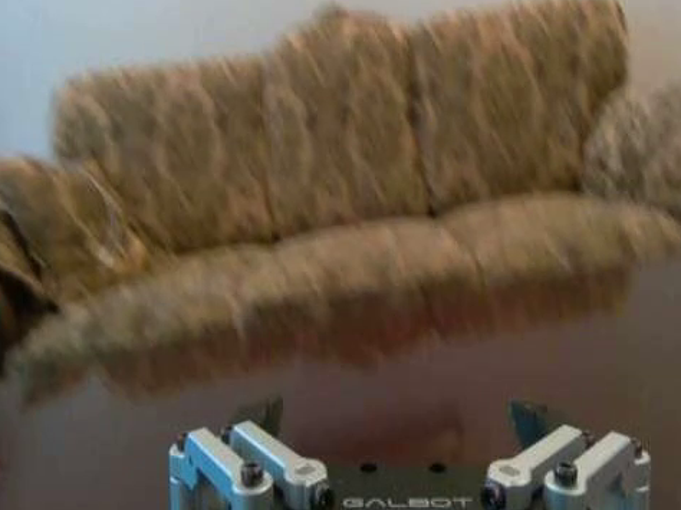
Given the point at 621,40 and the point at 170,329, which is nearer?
the point at 170,329

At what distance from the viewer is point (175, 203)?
1.629 metres

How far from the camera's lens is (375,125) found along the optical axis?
63.83 inches

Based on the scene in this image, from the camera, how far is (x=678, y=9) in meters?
1.848

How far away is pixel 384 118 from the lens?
162.3 centimetres

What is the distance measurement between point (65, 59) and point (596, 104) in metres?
2.024

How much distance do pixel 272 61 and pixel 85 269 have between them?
80.4 cm

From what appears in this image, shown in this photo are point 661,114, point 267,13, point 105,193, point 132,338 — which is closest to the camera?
point 132,338

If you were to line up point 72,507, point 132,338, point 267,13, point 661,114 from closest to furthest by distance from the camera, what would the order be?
point 72,507, point 132,338, point 661,114, point 267,13

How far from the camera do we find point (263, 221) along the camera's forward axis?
1.623 meters

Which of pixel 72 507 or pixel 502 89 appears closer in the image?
pixel 72 507

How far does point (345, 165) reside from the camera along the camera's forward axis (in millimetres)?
1618

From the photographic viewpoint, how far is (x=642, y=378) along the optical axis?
38.5 centimetres

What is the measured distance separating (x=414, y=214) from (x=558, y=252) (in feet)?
2.037

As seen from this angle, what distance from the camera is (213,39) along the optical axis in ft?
6.258

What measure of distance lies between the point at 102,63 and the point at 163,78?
43.5cm

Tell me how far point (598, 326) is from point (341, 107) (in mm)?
1260

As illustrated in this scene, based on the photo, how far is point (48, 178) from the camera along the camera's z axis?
1.305 metres

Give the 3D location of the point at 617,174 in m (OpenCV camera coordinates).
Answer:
(0.832, -0.182, 1.354)

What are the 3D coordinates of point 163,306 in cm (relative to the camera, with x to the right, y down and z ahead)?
(-41.3, 9.0, 111.6)

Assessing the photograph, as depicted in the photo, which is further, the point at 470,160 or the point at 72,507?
the point at 470,160

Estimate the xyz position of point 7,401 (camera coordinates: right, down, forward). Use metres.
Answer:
(-0.411, 0.136, 0.599)

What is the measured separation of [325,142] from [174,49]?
2.449ft
